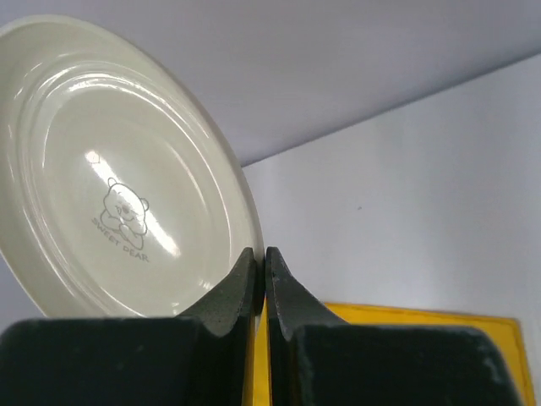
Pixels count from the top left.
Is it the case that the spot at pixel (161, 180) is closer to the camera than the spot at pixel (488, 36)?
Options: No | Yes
Yes
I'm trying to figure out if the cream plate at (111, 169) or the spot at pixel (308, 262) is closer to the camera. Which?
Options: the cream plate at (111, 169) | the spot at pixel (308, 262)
the cream plate at (111, 169)
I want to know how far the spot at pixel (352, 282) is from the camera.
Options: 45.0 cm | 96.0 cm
45.0 cm
